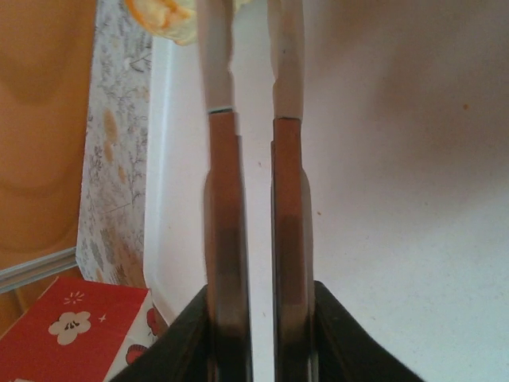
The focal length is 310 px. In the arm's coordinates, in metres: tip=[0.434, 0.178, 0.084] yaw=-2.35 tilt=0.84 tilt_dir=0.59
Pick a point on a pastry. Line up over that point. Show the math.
Pastry: at (163, 16)
Spot straight below the gripper: (371, 232)
Offset right in the image ~ -0.099 m
Offset up in the image ~ 0.097 m
Image right, in the arm's axes = (cos(yaw), sin(yaw)) = (cos(-2.35), sin(-2.35)) = (-0.703, -0.711)
Image up, in the arm's axes = (-sin(yaw), cos(yaw)) = (0.711, -0.703)
Move = offset right * image right + offset up * image up = -0.099 * (-0.703, -0.711) + 0.097 * (0.711, -0.703) = (0.139, 0.002) m
New position = tip + move = (0.434, 0.178) + (0.139, 0.002) = (0.573, 0.180) m
Distance to move = sqrt(0.139**2 + 0.002**2) = 0.139 m
Lined up already (within 0.02 m)? 0.139 >= 0.02, so no
